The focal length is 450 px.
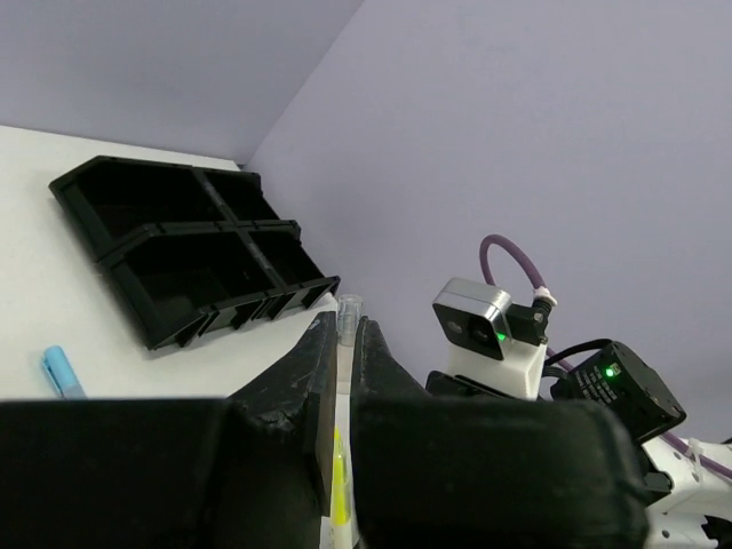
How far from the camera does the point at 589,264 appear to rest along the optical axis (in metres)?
0.661

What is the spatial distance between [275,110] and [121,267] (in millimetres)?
502

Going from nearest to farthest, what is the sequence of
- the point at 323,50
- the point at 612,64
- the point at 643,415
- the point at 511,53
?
1. the point at 643,415
2. the point at 612,64
3. the point at 511,53
4. the point at 323,50

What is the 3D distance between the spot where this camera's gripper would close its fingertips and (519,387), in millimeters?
143

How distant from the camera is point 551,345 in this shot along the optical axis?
701 millimetres

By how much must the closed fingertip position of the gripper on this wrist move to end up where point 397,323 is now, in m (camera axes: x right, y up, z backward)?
(0.063, -0.064, -0.671)

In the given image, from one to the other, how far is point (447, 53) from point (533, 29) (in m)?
0.132

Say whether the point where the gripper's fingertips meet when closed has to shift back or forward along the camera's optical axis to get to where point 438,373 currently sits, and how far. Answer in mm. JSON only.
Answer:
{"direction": "forward", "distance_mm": 123}

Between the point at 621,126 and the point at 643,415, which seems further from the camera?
the point at 621,126

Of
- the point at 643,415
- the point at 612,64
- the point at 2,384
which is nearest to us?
the point at 643,415

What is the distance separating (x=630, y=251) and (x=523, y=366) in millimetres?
486

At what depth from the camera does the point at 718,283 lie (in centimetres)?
58.7

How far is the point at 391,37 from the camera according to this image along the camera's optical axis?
2.509 feet

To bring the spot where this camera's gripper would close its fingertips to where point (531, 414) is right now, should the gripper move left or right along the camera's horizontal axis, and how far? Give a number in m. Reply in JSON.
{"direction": "right", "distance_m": 0.018}

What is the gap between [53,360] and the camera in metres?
0.400

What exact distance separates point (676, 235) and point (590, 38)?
0.299 meters

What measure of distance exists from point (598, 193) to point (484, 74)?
0.254 metres

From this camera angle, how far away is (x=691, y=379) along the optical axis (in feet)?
2.020

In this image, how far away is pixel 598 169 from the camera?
0.640 m

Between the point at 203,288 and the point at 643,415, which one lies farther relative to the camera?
the point at 203,288

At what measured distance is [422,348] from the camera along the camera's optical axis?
80.3 centimetres

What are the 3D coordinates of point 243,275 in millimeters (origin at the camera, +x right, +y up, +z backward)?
(-169, 5, -617)

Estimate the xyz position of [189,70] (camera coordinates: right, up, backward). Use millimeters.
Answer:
(-268, 316, -676)

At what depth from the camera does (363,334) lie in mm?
122

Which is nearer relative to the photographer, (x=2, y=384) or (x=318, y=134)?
(x=2, y=384)

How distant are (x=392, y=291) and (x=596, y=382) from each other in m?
0.544

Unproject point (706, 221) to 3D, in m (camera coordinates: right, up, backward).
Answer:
(0.448, 0.076, -0.585)
